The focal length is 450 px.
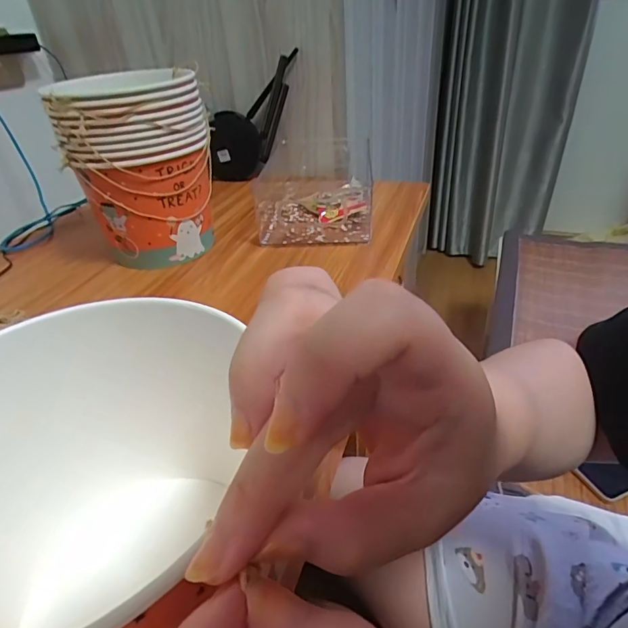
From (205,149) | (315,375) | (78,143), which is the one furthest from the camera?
(205,149)

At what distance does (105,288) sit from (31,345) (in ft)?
1.05

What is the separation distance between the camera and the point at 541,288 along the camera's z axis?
1.04 m

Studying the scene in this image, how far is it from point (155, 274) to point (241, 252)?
11.0 cm

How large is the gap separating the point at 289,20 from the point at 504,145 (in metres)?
1.62

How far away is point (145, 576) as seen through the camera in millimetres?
234

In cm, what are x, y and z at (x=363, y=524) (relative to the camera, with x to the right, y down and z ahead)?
(1.4, 6.1, 12.9)

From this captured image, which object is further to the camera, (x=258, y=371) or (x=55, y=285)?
(x=55, y=285)

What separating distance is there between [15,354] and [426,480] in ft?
0.66

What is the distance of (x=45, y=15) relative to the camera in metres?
0.79

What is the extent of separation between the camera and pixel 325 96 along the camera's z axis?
69.9 centimetres

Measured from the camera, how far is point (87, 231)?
2.295 feet

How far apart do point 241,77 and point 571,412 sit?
69.4 centimetres

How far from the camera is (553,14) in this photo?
147.9 centimetres

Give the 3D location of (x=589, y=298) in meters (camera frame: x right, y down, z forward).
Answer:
(0.625, -0.036, 1.009)

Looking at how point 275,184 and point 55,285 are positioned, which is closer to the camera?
point 55,285

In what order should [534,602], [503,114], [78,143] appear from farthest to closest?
[503,114] > [78,143] > [534,602]

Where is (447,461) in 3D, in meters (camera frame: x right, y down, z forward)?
(0.042, 0.047, 0.141)

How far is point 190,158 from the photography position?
500 millimetres

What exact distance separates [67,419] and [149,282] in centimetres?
30.6

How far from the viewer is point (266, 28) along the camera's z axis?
26.38 inches

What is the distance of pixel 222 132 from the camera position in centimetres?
75.8

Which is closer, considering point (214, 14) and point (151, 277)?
point (151, 277)
